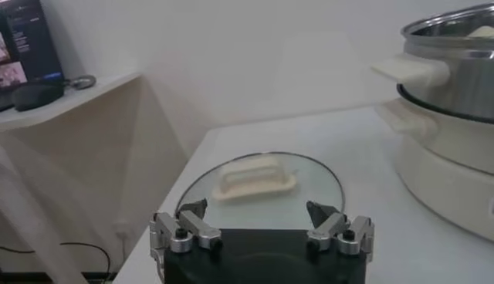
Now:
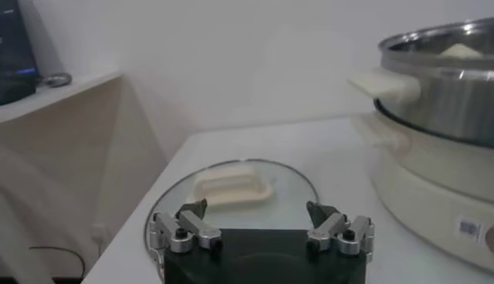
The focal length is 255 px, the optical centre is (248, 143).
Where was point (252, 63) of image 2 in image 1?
[267, 57]
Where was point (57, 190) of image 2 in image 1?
[83, 188]
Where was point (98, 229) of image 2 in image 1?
[122, 225]
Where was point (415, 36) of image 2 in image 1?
[439, 20]
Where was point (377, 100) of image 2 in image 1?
[400, 87]
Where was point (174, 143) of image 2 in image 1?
[193, 140]
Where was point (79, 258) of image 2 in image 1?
[105, 253]
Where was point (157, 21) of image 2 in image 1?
[174, 21]
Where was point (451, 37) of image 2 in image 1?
[476, 19]
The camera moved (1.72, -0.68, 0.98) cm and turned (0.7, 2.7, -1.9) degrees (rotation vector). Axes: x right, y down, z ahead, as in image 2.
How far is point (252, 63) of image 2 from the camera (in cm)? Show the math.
In image 1: (267, 57)
Lens distortion: small
Without the rotation = (267, 57) rotated by (-0.7, -2.7, 1.9) degrees = (258, 61)
Disparity in x = 258 − 252 = 6 px, too small to triangulate
Depth ≈ 64.6 cm
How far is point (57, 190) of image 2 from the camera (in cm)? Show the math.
In image 1: (83, 188)
Lens distortion: small
Without the rotation = (83, 188) rotated by (-0.7, -2.7, 1.9) degrees = (63, 187)
Disparity in x = 63 − 57 = 6 px, too small to triangulate
Depth ≈ 94.4 cm
